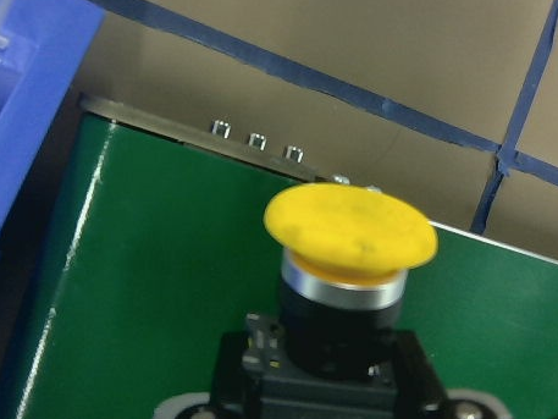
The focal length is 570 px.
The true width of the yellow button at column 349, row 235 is 4.4 cm.
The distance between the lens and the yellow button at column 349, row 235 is 13.9 cm.
